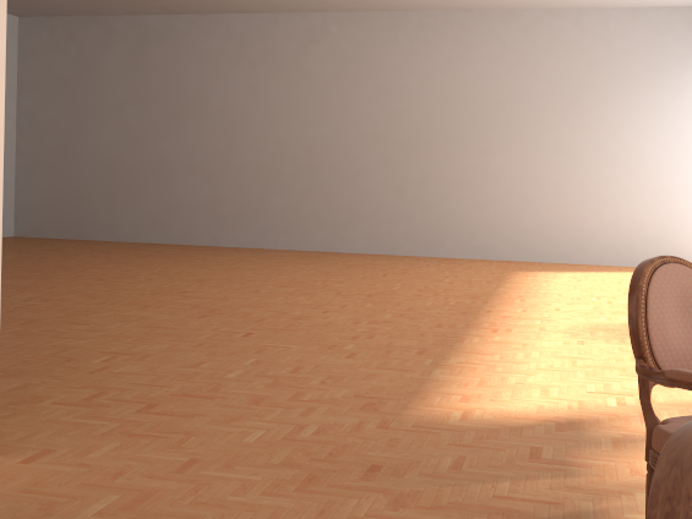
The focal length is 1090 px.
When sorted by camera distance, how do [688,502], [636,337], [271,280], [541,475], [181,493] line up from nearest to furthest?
[688,502] → [636,337] → [181,493] → [541,475] → [271,280]

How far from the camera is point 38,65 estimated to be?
19155 mm

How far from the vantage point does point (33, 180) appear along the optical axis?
19305 mm

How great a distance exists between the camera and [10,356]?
6.57 meters

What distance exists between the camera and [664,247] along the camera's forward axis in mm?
17216

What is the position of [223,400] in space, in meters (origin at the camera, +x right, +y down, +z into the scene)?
(-0.63, 0.73, 5.55)

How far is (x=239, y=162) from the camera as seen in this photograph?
1849 centimetres

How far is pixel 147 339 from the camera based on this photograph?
7532mm

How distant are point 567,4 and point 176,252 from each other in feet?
23.3

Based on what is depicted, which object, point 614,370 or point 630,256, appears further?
point 630,256

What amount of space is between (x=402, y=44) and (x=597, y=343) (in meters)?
10.4

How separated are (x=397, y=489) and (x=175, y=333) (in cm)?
407

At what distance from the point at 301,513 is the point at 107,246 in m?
14.3

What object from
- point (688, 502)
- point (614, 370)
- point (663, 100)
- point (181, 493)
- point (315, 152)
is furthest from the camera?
point (315, 152)

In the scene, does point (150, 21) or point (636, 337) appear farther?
point (150, 21)

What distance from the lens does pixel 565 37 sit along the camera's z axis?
17.3 meters

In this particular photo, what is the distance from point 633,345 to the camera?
3459 millimetres

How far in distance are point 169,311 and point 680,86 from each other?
10674 millimetres

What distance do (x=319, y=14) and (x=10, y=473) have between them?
14.9 metres

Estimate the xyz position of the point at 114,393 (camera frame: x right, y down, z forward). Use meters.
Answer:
(-1.21, 0.70, 5.60)

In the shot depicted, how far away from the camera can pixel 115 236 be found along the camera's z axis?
19.0 meters

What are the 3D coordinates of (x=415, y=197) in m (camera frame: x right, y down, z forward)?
(1.13, -1.02, 17.94)

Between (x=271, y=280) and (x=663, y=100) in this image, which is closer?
(x=271, y=280)
